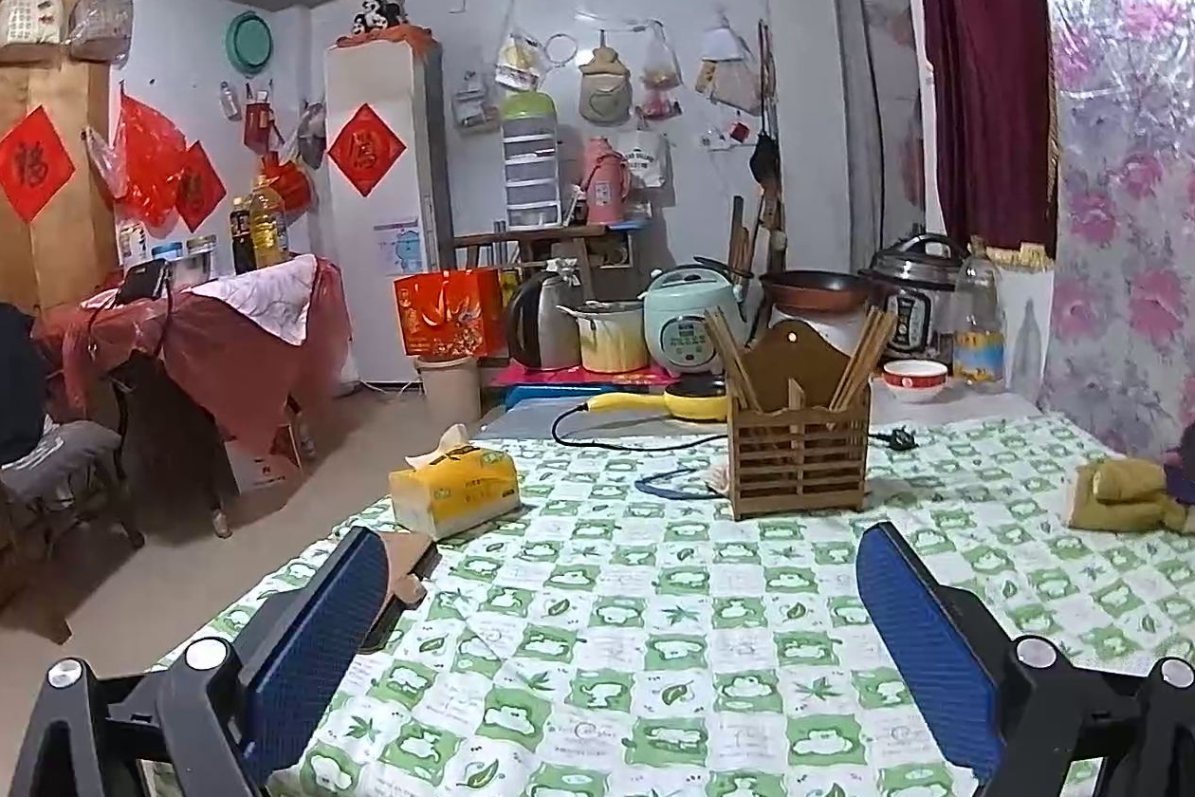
If a spotlight crossed the photo starting at the left edge, would it light the red-and-white bowl @ (x=913, y=382) before or after lighting the centre?
Answer: After.
Because of the red-and-white bowl @ (x=913, y=382), which side of the frame is the safe lane, left or right?
Answer: Left.
